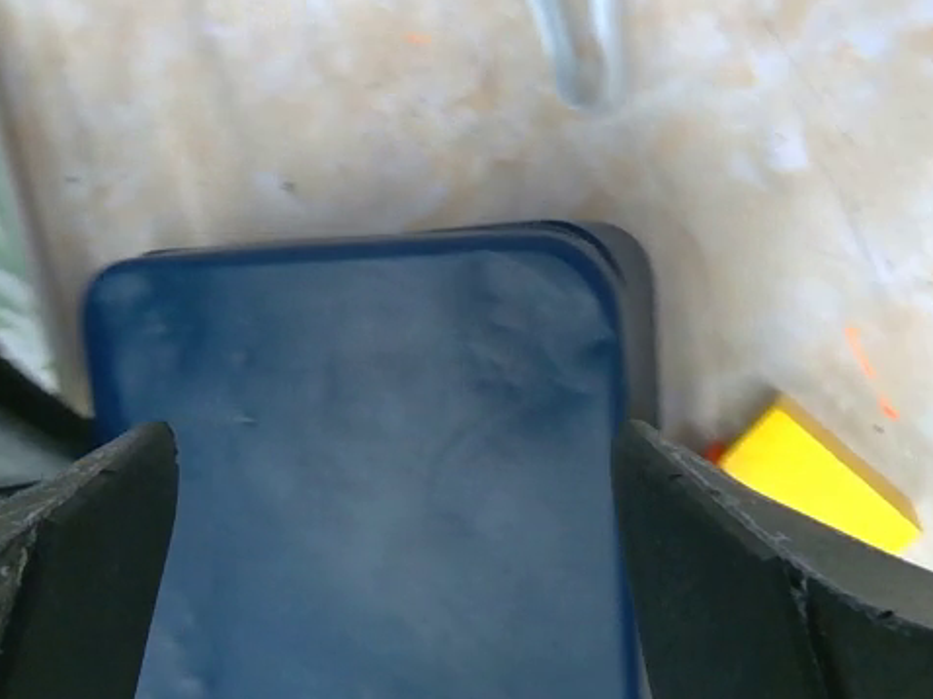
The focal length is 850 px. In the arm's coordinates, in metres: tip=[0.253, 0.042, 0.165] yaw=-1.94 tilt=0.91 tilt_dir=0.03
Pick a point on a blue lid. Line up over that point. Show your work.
Blue lid: at (383, 379)
Going straight down, the gripper lands at: (545, 379)
Gap right in the image ≈ -0.050 m
Gap up in the image ≈ -0.002 m
Image right, in the arm's axes = (cos(yaw), sin(yaw)) = (cos(-1.94), sin(-1.94)) = (-0.361, -0.933)
Image up, in the arm's axes = (-sin(yaw), cos(yaw)) = (0.933, -0.361)
Move = gap right · image right + gap up · image up = -0.050 · (-0.361, -0.933) + (-0.002) · (0.933, -0.361) = (0.016, 0.047) m
Goal = tip + move = (0.253, 0.042) + (0.016, 0.047) = (0.269, 0.089) m
Distance to move = √(0.016² + 0.047²) = 0.050 m
Lined up before the move (within 0.02 m)? 0.050 ≥ 0.02, so no
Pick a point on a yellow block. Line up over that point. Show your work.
Yellow block: at (785, 459)
Going straight down, the gripper lands at: (545, 379)
Gap right in the image ≈ 0.060 m
Gap up in the image ≈ -0.024 m
Image right, in the arm's axes = (cos(yaw), sin(yaw)) = (cos(-1.94), sin(-1.94)) = (-0.361, -0.933)
Image up, in the arm's axes = (-sin(yaw), cos(yaw)) = (0.933, -0.361)
Move = gap right · image right + gap up · image up = 0.060 · (-0.361, -0.933) + (-0.024) · (0.933, -0.361) = (-0.044, -0.047) m
Goal = tip + move = (0.253, 0.042) + (-0.044, -0.047) = (0.209, -0.005) m
Distance to move = √((-0.044)² + (-0.047)²) = 0.064 m
Lined up before the move (within 0.02 m)? 0.064 ≥ 0.02, so no
